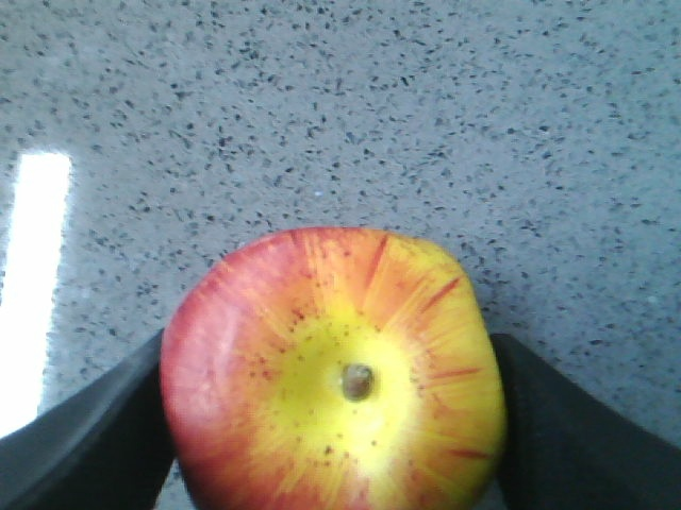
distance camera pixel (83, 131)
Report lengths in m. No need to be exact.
0.16 m
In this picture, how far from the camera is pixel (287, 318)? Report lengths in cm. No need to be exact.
9 cm
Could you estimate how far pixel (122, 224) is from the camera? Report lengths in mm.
157 mm
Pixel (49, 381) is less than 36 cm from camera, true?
yep
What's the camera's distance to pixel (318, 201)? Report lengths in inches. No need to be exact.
6 in
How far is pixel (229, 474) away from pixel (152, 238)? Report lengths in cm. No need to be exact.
9 cm
